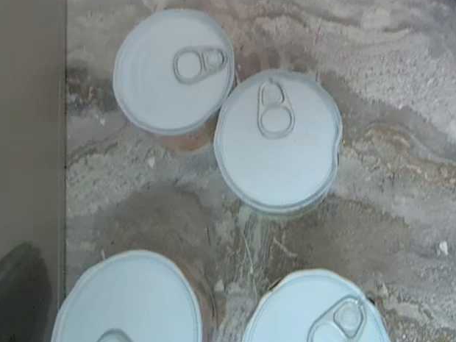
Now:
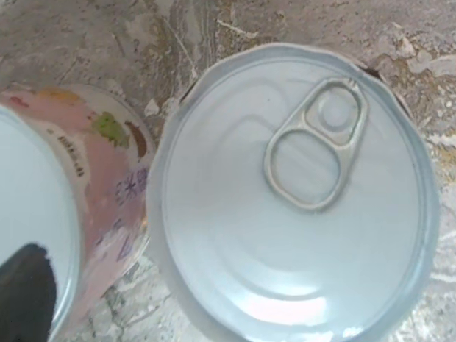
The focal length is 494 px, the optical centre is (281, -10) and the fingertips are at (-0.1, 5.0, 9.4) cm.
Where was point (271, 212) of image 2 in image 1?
out of view
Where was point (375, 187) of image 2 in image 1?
out of view
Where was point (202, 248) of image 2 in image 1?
out of view
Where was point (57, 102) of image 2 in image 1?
[183, 268]
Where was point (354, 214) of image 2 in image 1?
out of view
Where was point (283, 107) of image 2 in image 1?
[321, 305]
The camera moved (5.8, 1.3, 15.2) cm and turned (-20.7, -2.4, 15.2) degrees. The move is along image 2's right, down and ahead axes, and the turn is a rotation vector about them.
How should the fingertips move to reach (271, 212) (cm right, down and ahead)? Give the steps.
In image 1: out of view, so can't triangulate
Depth ≈ 12.7 cm
Right of the camera ≈ -0.3 cm
Down from the camera ≈ 5.4 cm
From the fingertips = (right, down, depth) - fingertips = (-0.3, 5.4, 12.7) - (-0.1, 5.0, 9.4) = (-0.2, 0.4, 3.3) cm
If I closed now, would that point be between the fingertips? no
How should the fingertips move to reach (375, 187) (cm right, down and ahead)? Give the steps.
In image 1: out of view, so can't triangulate
Depth ≈ 12.4 cm
Right of the camera ≈ 2.4 cm
Down from the camera ≈ 4.7 cm
From the fingertips = (right, down, depth) - fingertips = (2.4, 4.7, 12.4) - (-0.1, 5.0, 9.4) = (2.5, -0.3, 3.0) cm
If I closed now, would that point be between the fingertips? no
